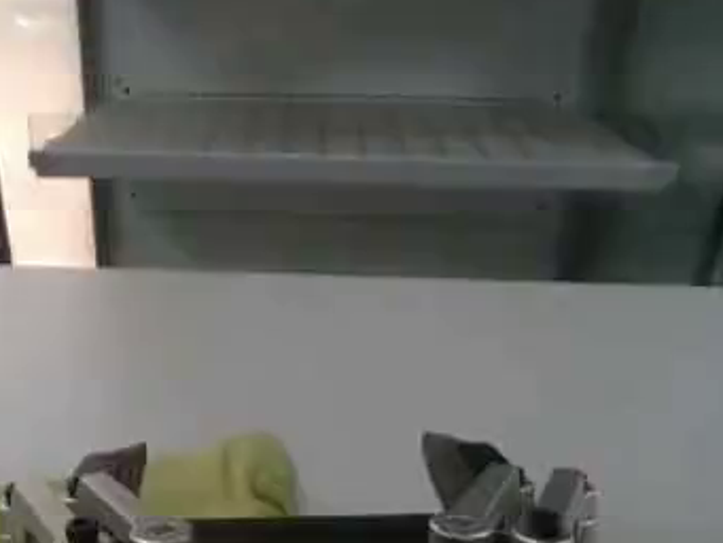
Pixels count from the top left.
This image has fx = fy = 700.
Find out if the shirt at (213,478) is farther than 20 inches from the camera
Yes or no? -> No.
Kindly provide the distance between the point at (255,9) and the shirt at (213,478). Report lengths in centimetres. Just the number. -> 113.7
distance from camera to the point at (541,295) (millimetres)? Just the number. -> 461
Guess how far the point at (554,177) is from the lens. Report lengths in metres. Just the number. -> 1.004
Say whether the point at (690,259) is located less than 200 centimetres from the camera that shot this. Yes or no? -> Yes.
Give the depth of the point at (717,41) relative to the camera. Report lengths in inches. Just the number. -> 38.3
